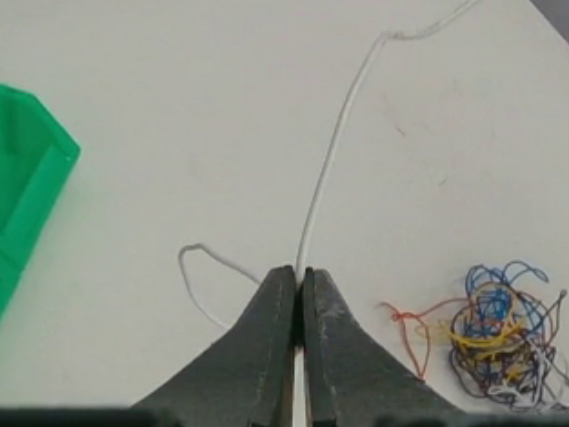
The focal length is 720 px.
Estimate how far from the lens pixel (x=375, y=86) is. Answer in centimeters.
74.4 centimeters
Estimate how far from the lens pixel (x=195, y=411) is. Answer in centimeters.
7.7 centimeters
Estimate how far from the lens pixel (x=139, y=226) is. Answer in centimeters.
59.9 centimeters
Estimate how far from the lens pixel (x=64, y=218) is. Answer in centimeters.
58.8 centimeters
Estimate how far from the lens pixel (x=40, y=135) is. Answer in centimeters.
57.3 centimeters
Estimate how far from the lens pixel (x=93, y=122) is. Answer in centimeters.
64.5 centimeters
